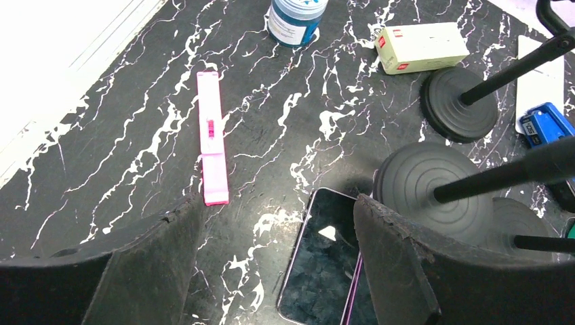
If the column index for the phone at (x=324, y=270) were accidentally copied from the blue stapler at (x=546, y=125), would it be too large or too small, with columns numbered left to right?
Too large.
Are both of these false from the camera's view: 'the phone at (x=324, y=270) is right of the gripper' and 'the gripper is left of the phone at (x=324, y=270)'?
No.
A person stands in front of the camera, facing it. Which of their hands, right or left, is nearer to the blue stapler at (x=546, y=125)?
Left.
With y growing downward, would a filter keeping objects whose y is greater than the y of the phone at (x=324, y=270) keep the blue stapler at (x=546, y=125)?
No.
